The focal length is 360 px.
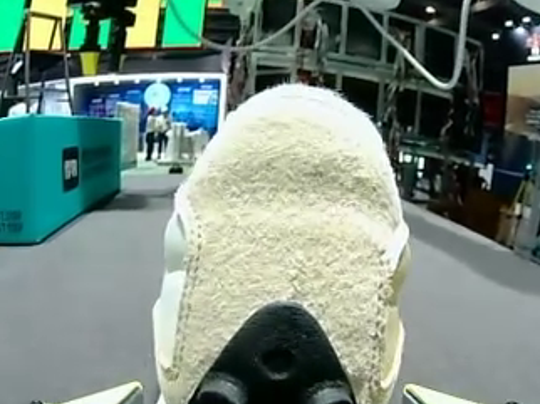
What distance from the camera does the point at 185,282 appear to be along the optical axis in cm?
7.0

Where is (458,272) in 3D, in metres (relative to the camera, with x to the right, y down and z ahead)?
(0.193, 0.066, 0.322)

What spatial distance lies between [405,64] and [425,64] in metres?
0.20

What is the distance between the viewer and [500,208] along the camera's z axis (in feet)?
9.51

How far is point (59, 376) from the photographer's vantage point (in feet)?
0.46

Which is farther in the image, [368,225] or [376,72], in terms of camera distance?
[376,72]

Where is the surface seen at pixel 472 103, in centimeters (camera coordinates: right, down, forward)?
(152.4, -83.0, 236.1)

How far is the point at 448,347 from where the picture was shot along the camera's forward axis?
0.609 ft

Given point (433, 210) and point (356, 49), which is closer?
point (356, 49)

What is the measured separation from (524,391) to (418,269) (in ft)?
0.63

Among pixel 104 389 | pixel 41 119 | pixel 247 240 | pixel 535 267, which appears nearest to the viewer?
pixel 247 240

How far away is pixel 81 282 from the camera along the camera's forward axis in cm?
24.9

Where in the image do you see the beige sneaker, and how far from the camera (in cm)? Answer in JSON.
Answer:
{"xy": [279, 248], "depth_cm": 6.8}

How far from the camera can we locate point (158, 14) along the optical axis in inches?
209.68

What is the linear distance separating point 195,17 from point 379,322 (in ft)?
22.22

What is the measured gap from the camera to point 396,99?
7.956ft

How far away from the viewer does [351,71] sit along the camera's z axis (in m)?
2.29

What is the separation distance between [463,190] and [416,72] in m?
1.11
